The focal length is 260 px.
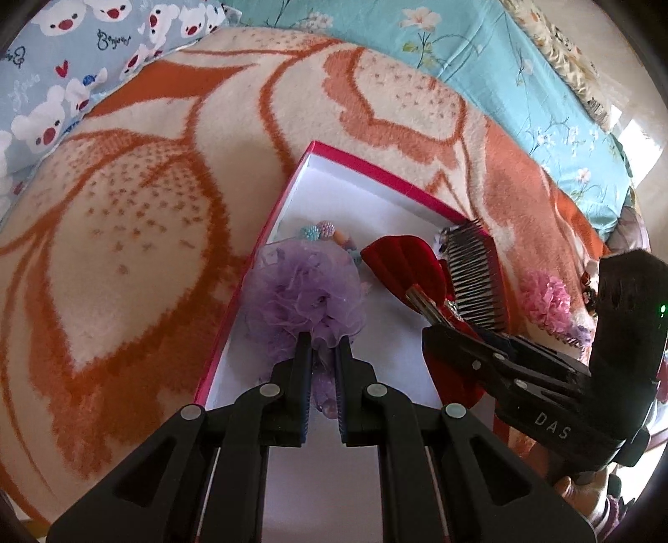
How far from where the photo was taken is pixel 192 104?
0.216m

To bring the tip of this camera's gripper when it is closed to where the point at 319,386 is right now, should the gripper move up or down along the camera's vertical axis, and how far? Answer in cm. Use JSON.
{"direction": "down", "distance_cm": 1.9}

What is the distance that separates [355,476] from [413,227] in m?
0.206

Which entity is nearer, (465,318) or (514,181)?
(465,318)

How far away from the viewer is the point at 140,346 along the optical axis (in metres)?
0.113

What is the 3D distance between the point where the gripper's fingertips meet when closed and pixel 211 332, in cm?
6.1

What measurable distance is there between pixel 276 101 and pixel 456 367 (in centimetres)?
31.4

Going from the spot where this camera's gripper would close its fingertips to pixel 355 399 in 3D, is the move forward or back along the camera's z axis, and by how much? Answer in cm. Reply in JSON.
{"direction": "back", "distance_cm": 5.4}

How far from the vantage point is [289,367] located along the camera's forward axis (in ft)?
0.316

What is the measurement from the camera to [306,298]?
0.118 m

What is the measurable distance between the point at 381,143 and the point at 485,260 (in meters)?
0.176

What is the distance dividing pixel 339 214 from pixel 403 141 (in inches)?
6.96

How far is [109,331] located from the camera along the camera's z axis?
10.8 centimetres

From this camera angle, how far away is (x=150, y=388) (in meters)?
0.105

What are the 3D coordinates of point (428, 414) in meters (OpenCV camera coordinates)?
(0.034, 0.045, 0.069)

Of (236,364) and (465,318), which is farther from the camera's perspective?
(465,318)

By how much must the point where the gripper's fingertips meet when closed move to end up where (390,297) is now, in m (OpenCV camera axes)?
(0.050, -0.018, 0.052)

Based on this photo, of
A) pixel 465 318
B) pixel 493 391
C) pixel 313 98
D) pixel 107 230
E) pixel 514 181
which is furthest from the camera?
pixel 514 181

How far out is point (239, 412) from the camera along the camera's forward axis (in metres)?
0.067

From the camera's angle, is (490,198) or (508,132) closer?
(490,198)

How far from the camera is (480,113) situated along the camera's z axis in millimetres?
323

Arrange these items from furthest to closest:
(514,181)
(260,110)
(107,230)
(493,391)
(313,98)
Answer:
(514,181) → (313,98) → (260,110) → (107,230) → (493,391)

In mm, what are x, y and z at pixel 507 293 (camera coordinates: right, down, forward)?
(225, 24, 253)

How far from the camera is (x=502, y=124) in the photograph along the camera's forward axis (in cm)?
36.1

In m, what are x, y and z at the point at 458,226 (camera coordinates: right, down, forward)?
(0.137, -0.048, 0.230)

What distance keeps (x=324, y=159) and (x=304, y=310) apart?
149mm

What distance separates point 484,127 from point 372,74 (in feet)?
0.701
